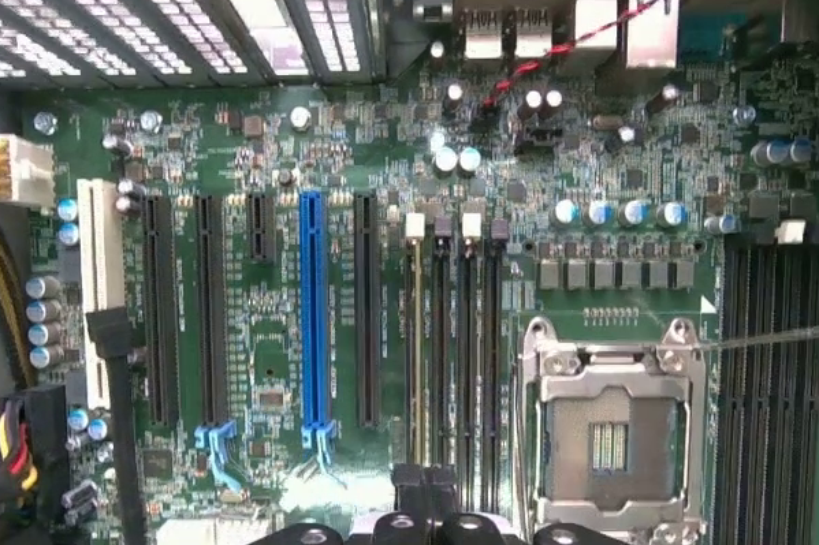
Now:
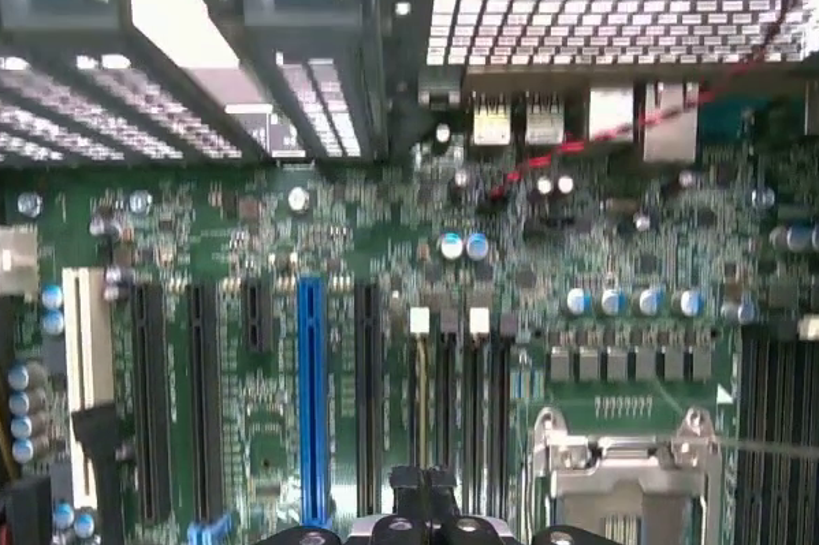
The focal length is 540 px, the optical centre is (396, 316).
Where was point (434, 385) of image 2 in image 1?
[429, 295]
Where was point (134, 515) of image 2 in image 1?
[145, 421]
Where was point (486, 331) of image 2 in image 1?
[478, 235]
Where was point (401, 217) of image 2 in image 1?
[398, 134]
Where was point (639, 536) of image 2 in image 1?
[626, 441]
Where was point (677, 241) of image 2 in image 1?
[662, 156]
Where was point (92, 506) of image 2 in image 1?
[105, 406]
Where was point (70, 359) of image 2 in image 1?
[84, 266]
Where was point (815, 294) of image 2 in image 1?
[794, 205]
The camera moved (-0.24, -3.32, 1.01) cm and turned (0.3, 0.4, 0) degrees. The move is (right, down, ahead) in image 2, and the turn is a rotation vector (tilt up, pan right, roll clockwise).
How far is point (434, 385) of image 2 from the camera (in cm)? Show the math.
Match in image 1: (429, 295)
Lens distortion: small
Without the rotation = (429, 295) rotated by (-0.3, -0.4, 0) degrees = (425, 298)
Shift in y = 298 - 385 = -87 px
Pixels from centre = 298 - 316 = -18 px
Depth = (focal length · move down - pixels from centre · move ahead) / shift = (540 · (-3.32) - (-18) · 1.01) / (-87) = (-1792.8 - (-18.18)) / (-87) = -1774.62 / (-87) = 20.4 cm
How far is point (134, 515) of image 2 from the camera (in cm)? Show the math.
Match in image 1: (145, 421)
Lens distortion: small
Without the rotation = (145, 421) rotated by (-0.3, -0.4, 0) degrees = (140, 424)
Shift in y = 424 - 515 = -91 px
Pixels from centre = 424 - 316 = 108 px
Depth = (focal length · move down - pixels from centre · move ahead) / shift = (540 · (-3.32) - 108 · 1.01) / (-91) = (-1792.8 - 109.08) / (-91) = -1901.88 / (-91) = 20.9 cm
